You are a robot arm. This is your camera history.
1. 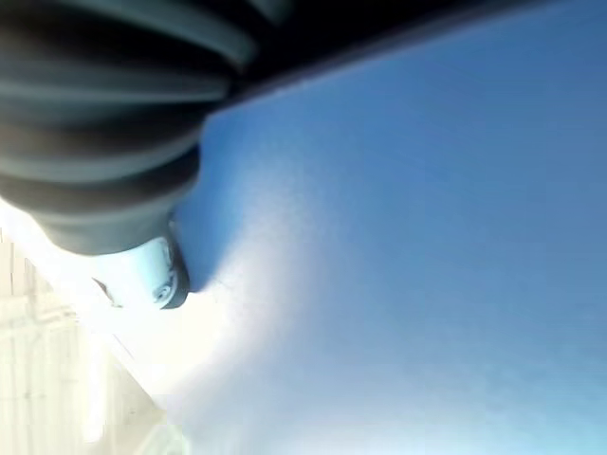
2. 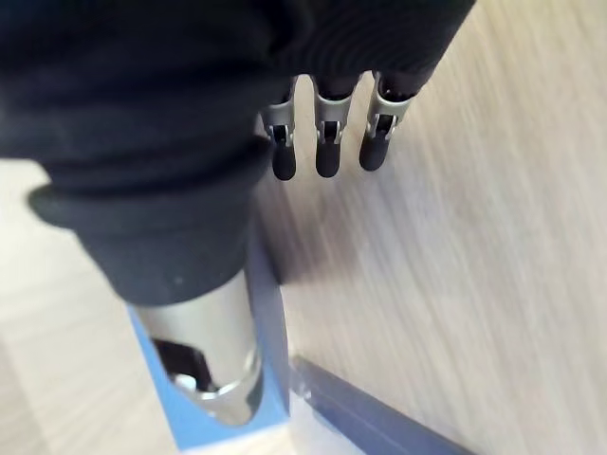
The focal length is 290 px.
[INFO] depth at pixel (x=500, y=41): 8.3 centimeters
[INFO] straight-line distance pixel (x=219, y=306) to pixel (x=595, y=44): 10.8 centimeters
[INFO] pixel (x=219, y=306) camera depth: 6.0 centimeters
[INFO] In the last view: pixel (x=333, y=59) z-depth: 5.2 centimeters
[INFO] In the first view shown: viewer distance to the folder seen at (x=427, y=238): 5.9 centimeters
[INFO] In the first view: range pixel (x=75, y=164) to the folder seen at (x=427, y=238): 7.1 centimeters
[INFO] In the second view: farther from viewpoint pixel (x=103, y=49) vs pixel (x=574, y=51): pixel (x=574, y=51)
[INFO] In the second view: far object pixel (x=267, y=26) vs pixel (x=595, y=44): pixel (x=595, y=44)
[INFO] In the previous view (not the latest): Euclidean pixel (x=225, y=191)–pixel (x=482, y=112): 6.8 centimeters
